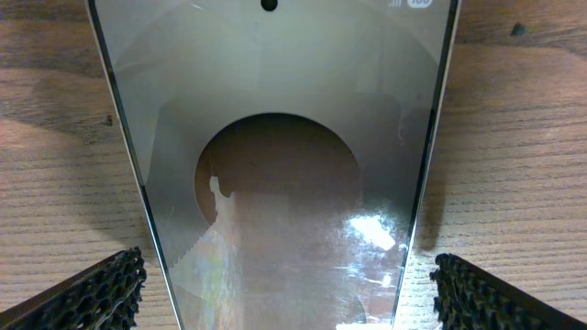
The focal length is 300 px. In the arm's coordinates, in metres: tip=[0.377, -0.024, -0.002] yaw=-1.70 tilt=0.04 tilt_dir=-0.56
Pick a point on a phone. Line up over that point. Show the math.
Phone: pixel (278, 92)
Where the gripper would land: (292, 262)
Error right in the image ≈ -0.004 m
Error up in the image ≈ 0.056 m
Image right, in the arm's axes = (cos(yaw), sin(yaw)) = (cos(-1.70), sin(-1.70)) = (-0.129, -0.992)
Image up, in the arm's axes = (-sin(yaw), cos(yaw)) = (0.992, -0.129)
Move = error right * image right + error up * image up = -0.004 * (-0.129, -0.992) + 0.056 * (0.992, -0.129) = (0.056, -0.003) m
New position = tip + move = (0.377, -0.024) + (0.056, -0.003) = (0.433, -0.027) m
Distance to move = sqrt(0.056^2 + (-0.003)^2) = 0.056 m
Lined up already (within 0.02 m)? 0.056 >= 0.02, so no
